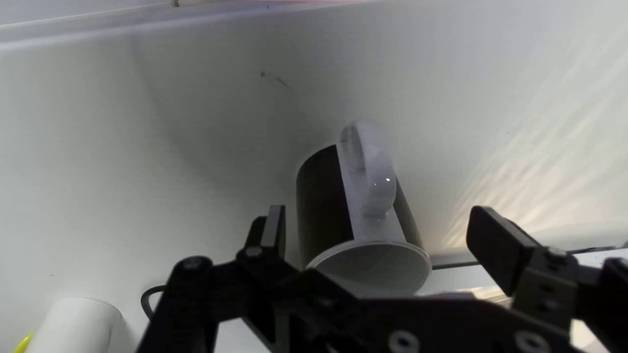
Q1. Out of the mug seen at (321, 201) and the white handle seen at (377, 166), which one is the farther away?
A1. mug

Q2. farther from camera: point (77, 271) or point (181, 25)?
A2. point (77, 271)

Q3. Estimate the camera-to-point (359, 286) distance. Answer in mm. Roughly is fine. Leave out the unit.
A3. 259

